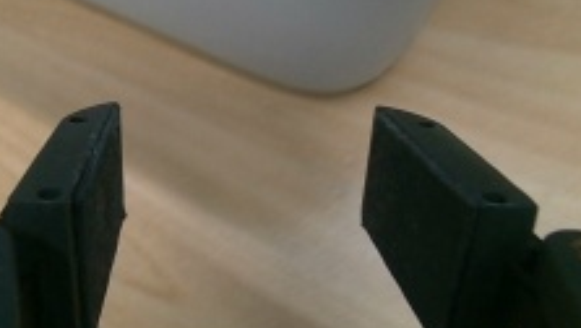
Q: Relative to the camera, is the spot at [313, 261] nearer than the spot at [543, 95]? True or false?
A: true
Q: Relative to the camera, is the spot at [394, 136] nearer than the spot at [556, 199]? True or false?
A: true
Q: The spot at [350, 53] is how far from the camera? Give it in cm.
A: About 15.0 cm.
